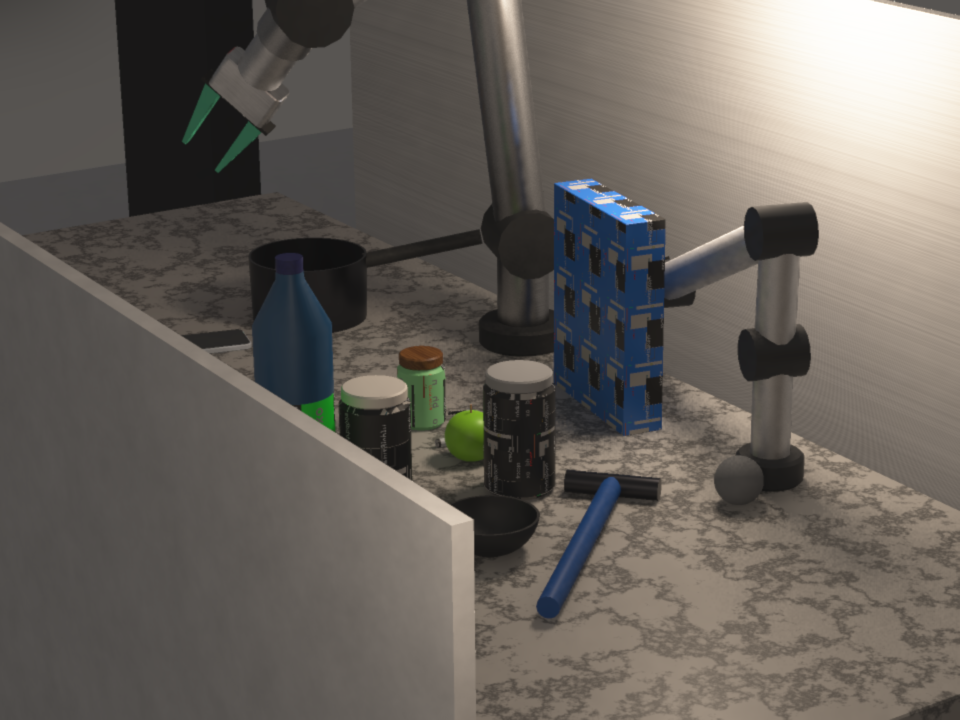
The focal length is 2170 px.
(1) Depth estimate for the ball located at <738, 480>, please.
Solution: 2.46 m
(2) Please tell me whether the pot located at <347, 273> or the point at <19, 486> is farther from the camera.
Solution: the pot located at <347, 273>
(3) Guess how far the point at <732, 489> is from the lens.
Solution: 2.46 m
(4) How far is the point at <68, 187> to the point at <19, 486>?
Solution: 4.67 m
